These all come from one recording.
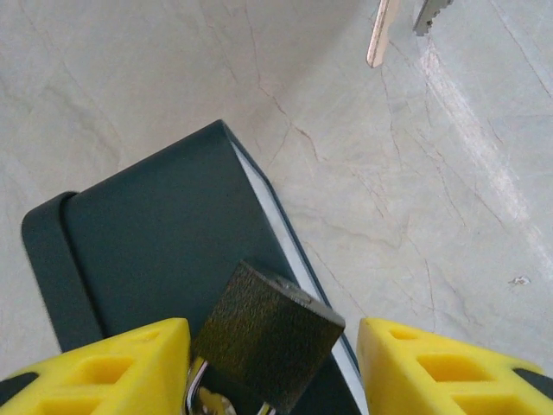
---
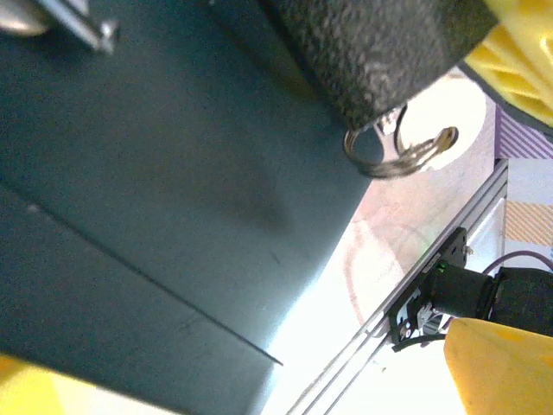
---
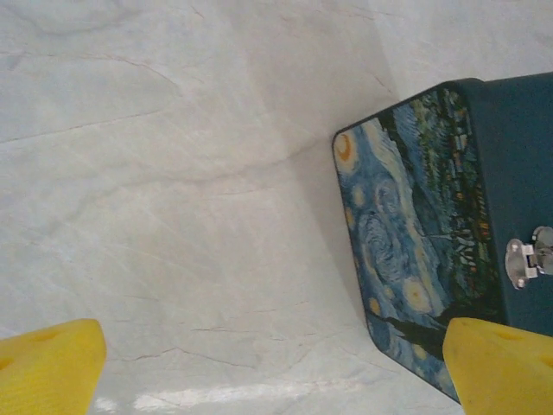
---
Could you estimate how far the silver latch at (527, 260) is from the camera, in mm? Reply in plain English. Seen from the camera, the silver latch at (527, 260) lies at a depth of 151 mm.
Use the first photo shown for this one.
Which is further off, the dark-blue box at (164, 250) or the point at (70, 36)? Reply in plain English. Seen from the camera, of the dark-blue box at (164, 250) and the point at (70, 36) the further one is the point at (70, 36).
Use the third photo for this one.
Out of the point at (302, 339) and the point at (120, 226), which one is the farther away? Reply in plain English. Seen from the camera, of the point at (302, 339) and the point at (120, 226) the further one is the point at (302, 339).
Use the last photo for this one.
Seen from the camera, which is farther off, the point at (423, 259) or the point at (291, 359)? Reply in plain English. When the point at (423, 259) and the point at (291, 359) are compared by camera distance, the farther is the point at (291, 359).
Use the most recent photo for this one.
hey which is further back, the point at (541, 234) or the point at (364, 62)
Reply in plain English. Checking the point at (541, 234) against the point at (364, 62), the farther from the camera turns out to be the point at (364, 62).
